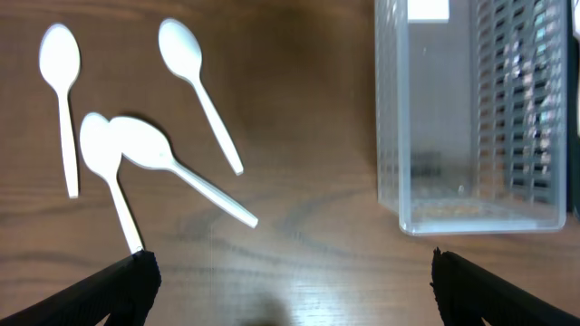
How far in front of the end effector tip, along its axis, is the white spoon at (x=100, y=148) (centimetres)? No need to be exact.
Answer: 19 centimetres
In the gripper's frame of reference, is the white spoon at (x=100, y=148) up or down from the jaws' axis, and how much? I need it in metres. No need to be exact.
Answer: Down by 0.04 metres
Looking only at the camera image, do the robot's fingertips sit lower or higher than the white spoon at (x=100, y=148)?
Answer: Lower
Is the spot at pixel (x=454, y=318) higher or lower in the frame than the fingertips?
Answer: Lower
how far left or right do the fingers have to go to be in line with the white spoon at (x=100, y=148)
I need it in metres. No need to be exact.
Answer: Left by 0.19 metres
